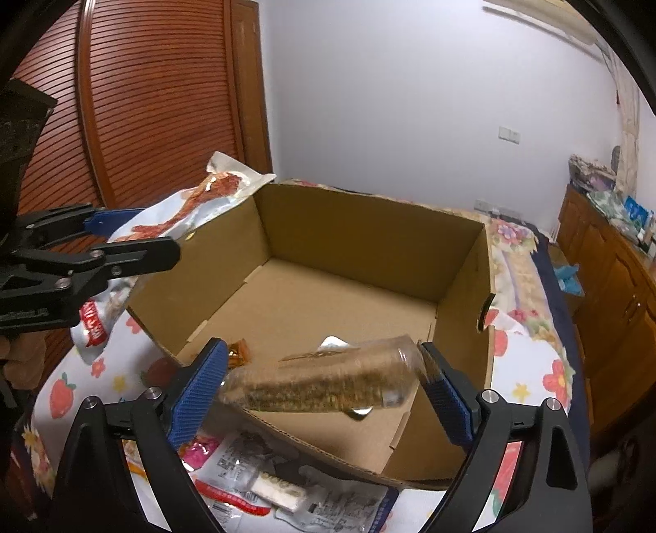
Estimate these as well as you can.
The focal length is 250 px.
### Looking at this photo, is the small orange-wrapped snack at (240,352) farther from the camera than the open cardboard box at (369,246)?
no

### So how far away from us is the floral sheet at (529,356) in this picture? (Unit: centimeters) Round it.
about 22 centimeters

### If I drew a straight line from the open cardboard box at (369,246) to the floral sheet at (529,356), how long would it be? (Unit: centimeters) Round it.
about 25 centimeters

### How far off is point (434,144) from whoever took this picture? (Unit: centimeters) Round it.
about 152 centimeters

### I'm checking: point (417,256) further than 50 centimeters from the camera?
no

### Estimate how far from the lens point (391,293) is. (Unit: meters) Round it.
about 0.32 meters

